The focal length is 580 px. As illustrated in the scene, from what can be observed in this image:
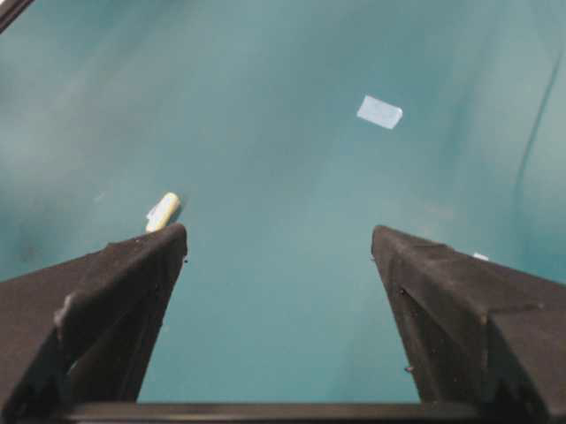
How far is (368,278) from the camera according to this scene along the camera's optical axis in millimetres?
336

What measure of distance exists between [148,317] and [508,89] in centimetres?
36.0

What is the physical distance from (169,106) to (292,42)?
3.81 inches

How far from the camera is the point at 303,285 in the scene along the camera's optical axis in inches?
12.78

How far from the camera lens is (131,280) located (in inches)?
4.70

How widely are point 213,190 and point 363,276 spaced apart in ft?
0.330

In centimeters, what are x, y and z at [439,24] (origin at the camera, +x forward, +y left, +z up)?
(41.8, -11.7, 14.3)

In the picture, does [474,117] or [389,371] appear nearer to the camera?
[389,371]

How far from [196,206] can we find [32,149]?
94mm

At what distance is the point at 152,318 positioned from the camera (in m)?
0.137

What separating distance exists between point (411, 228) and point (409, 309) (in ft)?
0.761

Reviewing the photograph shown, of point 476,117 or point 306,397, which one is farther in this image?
point 476,117

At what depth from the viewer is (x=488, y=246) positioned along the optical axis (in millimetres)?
364

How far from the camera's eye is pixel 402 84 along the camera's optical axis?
391 millimetres

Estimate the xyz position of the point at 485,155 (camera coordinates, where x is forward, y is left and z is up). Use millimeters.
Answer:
(388, -139, 43)

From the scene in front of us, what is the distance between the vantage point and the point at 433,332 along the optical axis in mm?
123

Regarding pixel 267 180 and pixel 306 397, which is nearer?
pixel 306 397

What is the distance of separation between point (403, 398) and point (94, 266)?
24.3 centimetres

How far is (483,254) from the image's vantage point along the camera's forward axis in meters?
0.361

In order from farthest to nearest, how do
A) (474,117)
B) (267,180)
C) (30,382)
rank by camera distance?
(474,117)
(267,180)
(30,382)

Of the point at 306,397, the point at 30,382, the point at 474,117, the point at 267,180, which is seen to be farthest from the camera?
the point at 474,117

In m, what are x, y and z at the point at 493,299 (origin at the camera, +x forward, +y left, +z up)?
(0.093, -0.035, -0.013)

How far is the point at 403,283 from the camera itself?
127 millimetres
